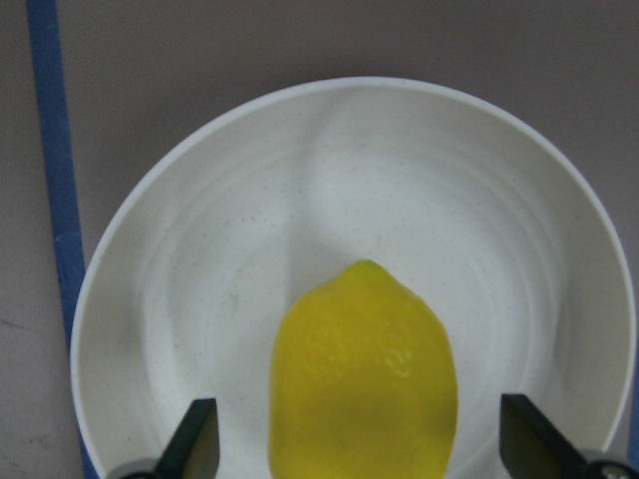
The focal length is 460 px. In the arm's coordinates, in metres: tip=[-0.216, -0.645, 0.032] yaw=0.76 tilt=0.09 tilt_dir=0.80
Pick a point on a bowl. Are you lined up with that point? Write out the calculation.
Bowl: pixel (409, 175)
Going straight down, the gripper lands at: (355, 406)
Error right in the picture ≈ 0.023 m
Error up in the picture ≈ 0.078 m
Picture right, in the arm's axes = (cos(yaw), sin(yaw)) = (cos(0.76), sin(0.76)) = (0.725, 0.689)
Picture up, in the arm's axes = (-sin(yaw), cos(yaw)) = (-0.689, 0.725)
Move = error right × picture right + error up × picture up = 0.023 × (0.725, 0.689) + 0.078 × (-0.689, 0.725) = (-0.037, 0.072) m
New position = tip + move = (-0.216, -0.645) + (-0.037, 0.072) = (-0.253, -0.573) m
Length of the move = √((-0.037)² + 0.072²) = 0.081 m
Lined up (within 0.02 m)? 0.081 ≥ 0.02, so no
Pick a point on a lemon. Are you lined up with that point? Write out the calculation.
Lemon: pixel (364, 384)
Going straight down, the gripper lands at: (355, 406)
Error right in the picture ≈ -0.003 m
Error up in the picture ≈ 0.020 m
Picture right, in the arm's axes = (cos(yaw), sin(yaw)) = (cos(0.76), sin(0.76)) = (0.725, 0.689)
Picture up, in the arm's axes = (-sin(yaw), cos(yaw)) = (-0.689, 0.725)
Move = error right × picture right + error up × picture up = -0.003 × (0.725, 0.689) + 0.020 × (-0.689, 0.725) = (-0.016, 0.012) m
New position = tip + move = (-0.216, -0.645) + (-0.016, 0.012) = (-0.232, -0.633) m
Length of the move = √((-0.016)² + 0.012²) = 0.02000 m
Lined up (within 0.02 m)? 0.02000 ≥ 0.02, so no
